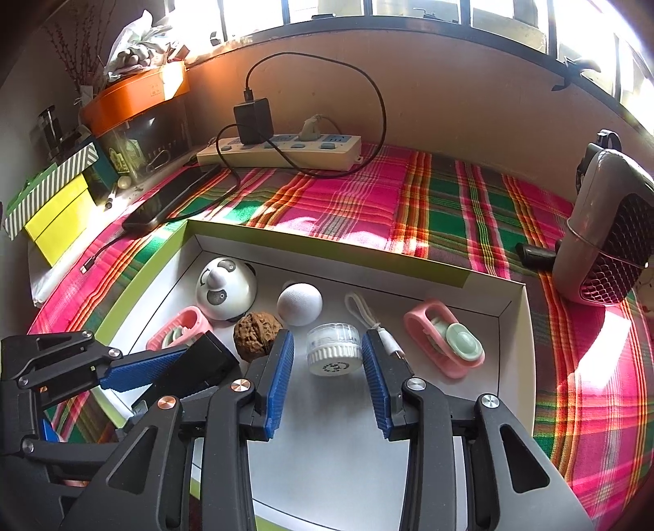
pixel of the white panda toy = (226, 293)
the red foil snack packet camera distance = no red foil snack packet in view
depth of the brown walnut = 12.0 centimeters
power strip position in the image = (320, 158)
